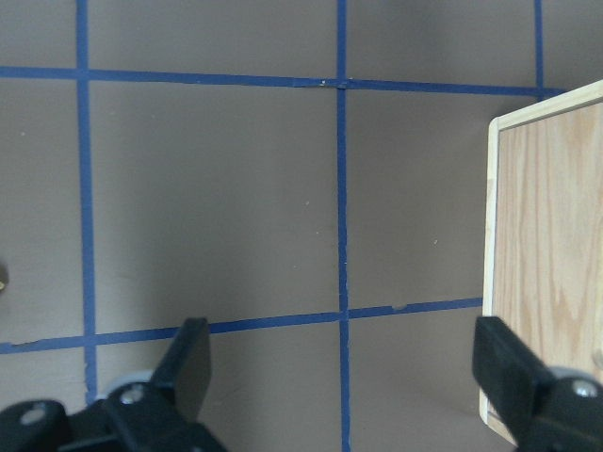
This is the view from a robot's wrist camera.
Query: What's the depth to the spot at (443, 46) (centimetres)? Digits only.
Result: 47.5
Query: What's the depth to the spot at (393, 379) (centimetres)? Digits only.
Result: 46.7
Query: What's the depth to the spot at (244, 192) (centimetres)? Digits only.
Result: 42.8
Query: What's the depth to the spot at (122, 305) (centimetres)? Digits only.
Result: 40.4
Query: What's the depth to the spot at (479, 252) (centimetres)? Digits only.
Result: 48.9
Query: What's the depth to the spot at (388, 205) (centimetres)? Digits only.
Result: 46.3
